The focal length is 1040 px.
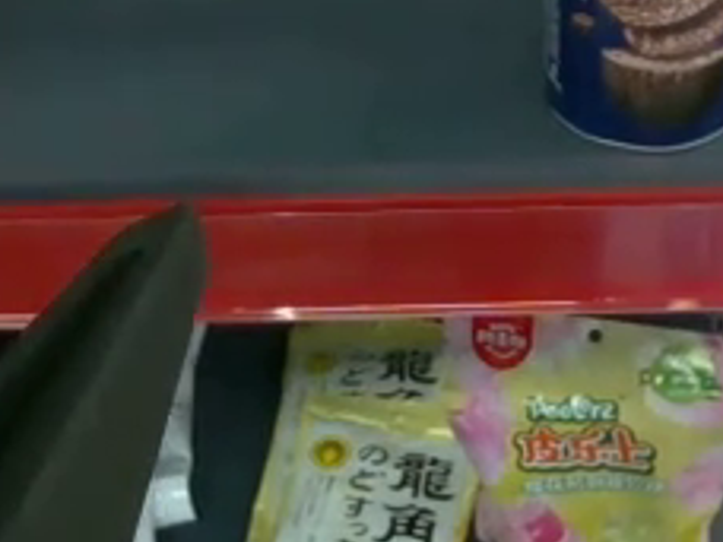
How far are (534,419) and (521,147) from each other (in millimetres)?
294

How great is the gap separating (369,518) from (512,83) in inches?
16.32

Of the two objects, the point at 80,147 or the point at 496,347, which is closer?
the point at 80,147

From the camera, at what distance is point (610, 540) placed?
0.609 meters

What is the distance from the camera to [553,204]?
311mm

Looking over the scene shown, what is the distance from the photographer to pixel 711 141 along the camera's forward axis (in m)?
0.310

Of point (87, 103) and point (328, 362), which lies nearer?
point (87, 103)

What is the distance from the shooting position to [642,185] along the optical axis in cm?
30.5

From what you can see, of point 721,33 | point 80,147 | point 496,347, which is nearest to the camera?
point 721,33

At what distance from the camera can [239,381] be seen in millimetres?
815

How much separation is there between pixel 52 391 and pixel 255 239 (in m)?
0.231

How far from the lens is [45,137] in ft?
1.180

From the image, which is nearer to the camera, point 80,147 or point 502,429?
point 80,147

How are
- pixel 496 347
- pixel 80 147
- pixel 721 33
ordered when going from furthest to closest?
pixel 496 347 > pixel 80 147 > pixel 721 33

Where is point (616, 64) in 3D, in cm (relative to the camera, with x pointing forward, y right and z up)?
(29.0, 7.2, 5.8)

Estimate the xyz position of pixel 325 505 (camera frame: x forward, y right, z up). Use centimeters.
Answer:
(69.9, -2.1, -15.4)

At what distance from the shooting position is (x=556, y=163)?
31.2 centimetres

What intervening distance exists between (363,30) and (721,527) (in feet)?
1.497

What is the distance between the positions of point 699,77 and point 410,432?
0.474 metres

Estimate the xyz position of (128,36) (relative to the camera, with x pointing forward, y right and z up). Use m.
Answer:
(0.400, -0.082, 0.085)

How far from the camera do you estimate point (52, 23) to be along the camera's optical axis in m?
0.412

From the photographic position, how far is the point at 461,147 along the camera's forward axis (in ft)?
1.061
